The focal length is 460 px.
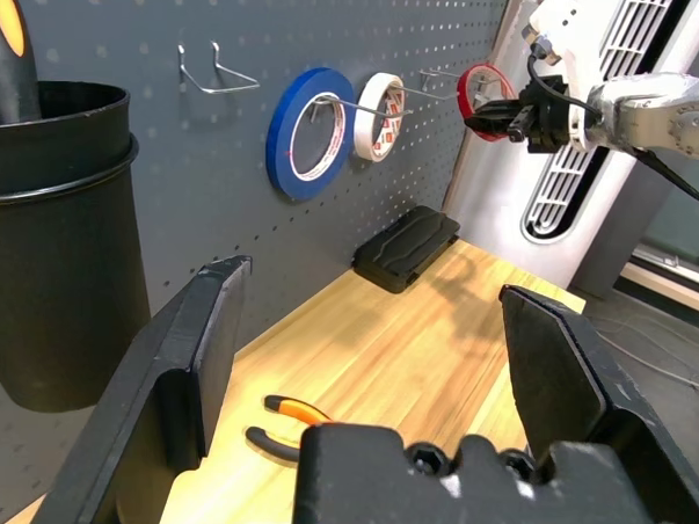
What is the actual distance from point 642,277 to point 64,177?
1982 mm

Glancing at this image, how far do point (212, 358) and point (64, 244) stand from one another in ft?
0.309

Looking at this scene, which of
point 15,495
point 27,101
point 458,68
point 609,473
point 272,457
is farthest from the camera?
point 458,68

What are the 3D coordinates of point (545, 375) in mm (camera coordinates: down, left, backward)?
(25, -43, -101)

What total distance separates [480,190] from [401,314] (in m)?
0.617

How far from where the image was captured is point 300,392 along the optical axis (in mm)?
456

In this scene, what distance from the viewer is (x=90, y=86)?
0.183 meters

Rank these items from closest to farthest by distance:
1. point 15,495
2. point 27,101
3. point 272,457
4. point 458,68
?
1. point 27,101
2. point 15,495
3. point 272,457
4. point 458,68

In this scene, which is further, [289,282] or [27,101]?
[289,282]

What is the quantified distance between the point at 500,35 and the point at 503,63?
0.054 meters

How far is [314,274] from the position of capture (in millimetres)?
529

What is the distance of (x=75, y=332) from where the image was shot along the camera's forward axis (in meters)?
0.174

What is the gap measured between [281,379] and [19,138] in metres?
0.377

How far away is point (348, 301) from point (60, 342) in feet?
1.362

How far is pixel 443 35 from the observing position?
0.570 meters

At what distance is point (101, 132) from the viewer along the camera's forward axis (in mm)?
146

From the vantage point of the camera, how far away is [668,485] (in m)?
0.070

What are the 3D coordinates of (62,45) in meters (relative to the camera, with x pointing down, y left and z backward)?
(-0.104, 0.138, -0.216)

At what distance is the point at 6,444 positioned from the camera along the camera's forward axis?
0.894 feet

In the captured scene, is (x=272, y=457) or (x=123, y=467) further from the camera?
(x=272, y=457)

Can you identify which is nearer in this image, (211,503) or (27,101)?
(27,101)

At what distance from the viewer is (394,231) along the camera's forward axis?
666 mm

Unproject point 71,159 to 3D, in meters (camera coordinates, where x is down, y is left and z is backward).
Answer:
(-0.032, 0.086, -0.140)
